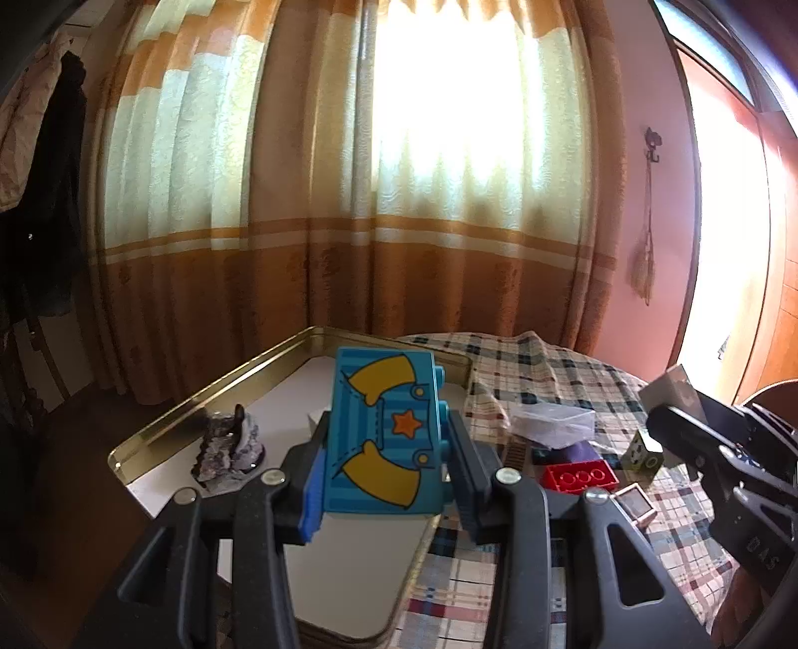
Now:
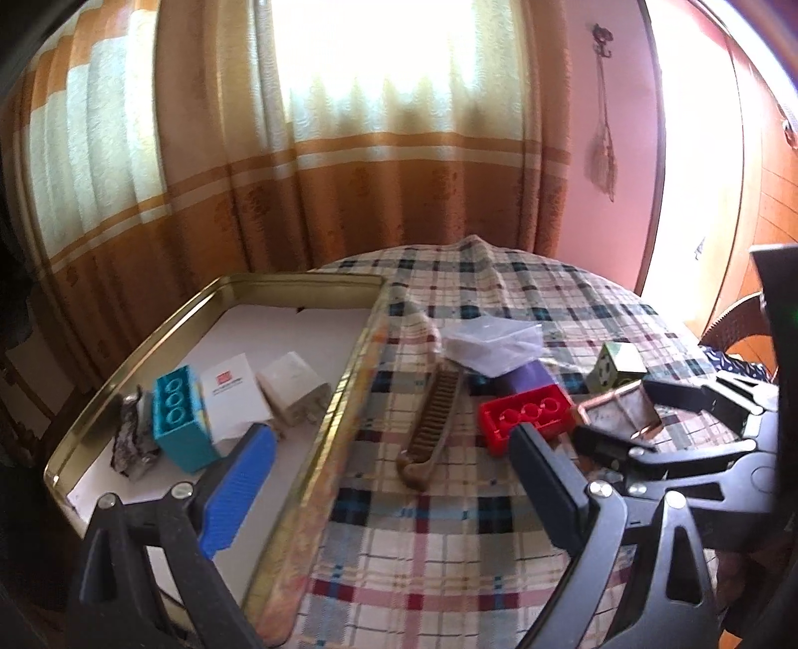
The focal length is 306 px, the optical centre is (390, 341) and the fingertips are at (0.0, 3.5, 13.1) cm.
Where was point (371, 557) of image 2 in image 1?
[459, 582]
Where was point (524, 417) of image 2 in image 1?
[577, 480]
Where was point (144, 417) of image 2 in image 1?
[246, 436]
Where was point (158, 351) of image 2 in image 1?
[250, 379]
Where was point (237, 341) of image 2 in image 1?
[320, 389]
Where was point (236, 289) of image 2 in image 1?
[325, 341]
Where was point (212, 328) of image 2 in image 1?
[297, 371]
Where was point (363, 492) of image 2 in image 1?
[450, 531]
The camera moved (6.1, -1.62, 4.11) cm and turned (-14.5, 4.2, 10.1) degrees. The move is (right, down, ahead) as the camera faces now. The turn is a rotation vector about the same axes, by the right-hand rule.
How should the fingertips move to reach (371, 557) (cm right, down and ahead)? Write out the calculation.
Match in image 1: (459, 582)
Lens distortion: too large to triangulate
Depth ≈ 13.0 cm
Right of the camera ≈ -1.0 cm
Down from the camera ≈ 11.2 cm
From the fingertips = (right, down, depth) - fingertips = (-1.0, 11.2, 13.0) - (0.0, 3.5, 13.1) = (-1.0, 7.7, -0.1) cm
Between the fingers? no
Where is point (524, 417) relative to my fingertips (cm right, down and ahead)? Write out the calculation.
Match in image 1: (577, 480)
Lens distortion: too large to triangulate
Depth ≈ 17.3 cm
Right of the camera ≈ 8.3 cm
Down from the camera ≈ 4.7 cm
From the fingertips = (right, down, depth) - fingertips = (8.3, 4.7, 17.3) - (0.0, 3.5, 13.1) = (8.3, 1.2, 4.2) cm
Between the fingers? no
